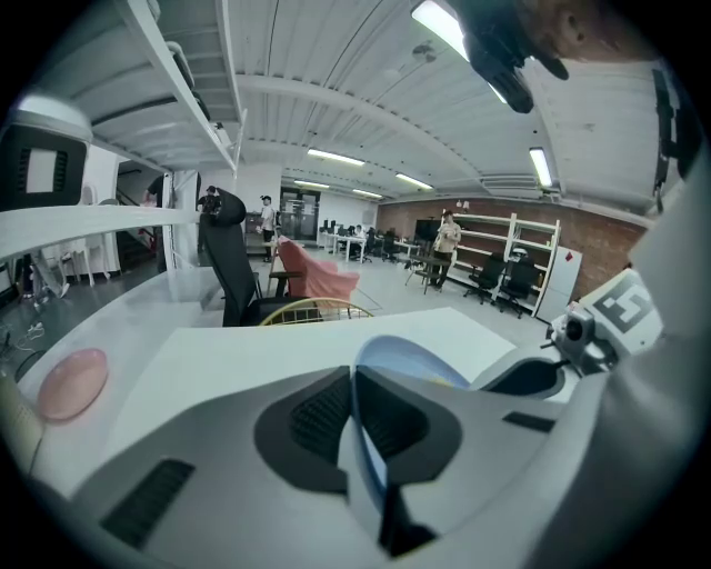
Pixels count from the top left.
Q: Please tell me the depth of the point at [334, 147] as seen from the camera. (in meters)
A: It's roughly 3.133 m from the lens.
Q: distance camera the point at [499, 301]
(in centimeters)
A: Around 306.8 cm.
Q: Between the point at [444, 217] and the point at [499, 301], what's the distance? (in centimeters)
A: They're about 225.4 cm apart.
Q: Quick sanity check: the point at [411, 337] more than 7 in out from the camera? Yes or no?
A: yes
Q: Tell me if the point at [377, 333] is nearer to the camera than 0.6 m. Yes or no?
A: yes
